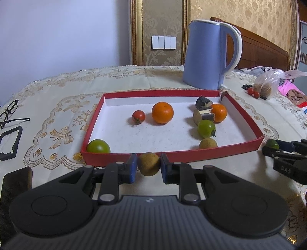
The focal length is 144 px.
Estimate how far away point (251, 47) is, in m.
0.982
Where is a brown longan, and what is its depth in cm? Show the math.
Location: (149, 163)
Edges: (148, 152), (149, 176)
Span in pixels = sqrt((149 - 148)^2 + (176 - 152)^2) = 24 px
Actual span: about 2.4 cm
Depth = focal length * actual span / span in pixels = 144 * 2.4 / 24 = 14.4 cm
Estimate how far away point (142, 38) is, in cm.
78.6
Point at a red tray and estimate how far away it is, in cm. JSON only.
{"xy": [172, 153], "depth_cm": 18.6}
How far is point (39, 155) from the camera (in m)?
0.207
